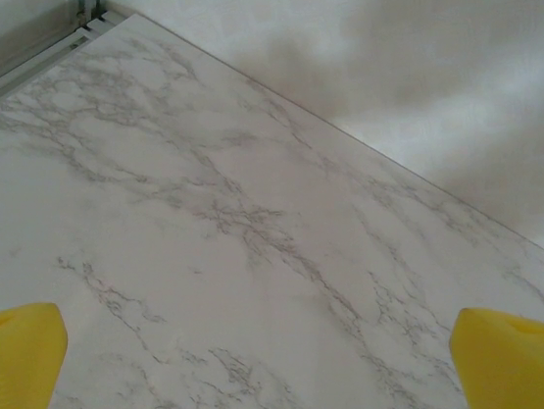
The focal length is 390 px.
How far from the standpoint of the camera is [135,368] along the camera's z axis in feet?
0.898

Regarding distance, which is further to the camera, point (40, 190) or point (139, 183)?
point (139, 183)

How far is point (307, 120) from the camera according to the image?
1.650ft

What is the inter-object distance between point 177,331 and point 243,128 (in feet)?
0.805

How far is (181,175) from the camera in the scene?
1.256ft

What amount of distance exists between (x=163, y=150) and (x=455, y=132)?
1.113 feet

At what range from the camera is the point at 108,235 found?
32.0 centimetres

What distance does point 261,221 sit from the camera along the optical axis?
387mm

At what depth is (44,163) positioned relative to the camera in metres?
0.334

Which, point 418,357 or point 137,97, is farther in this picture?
point 137,97

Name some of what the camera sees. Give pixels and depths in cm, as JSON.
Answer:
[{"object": "metal rail", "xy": [30, 52], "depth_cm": 42.3}, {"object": "back wall", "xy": [414, 73], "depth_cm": 43.2}]

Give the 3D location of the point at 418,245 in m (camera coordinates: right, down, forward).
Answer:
(0.169, 0.048, 0.451)

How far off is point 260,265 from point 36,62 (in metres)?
0.330

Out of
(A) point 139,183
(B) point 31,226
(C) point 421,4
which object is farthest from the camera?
(C) point 421,4

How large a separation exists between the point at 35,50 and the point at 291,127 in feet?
1.024

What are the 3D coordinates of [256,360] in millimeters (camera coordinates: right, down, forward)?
(-13, 126, 310)

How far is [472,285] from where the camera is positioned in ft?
1.470

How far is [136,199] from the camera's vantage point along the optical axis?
13.73 inches
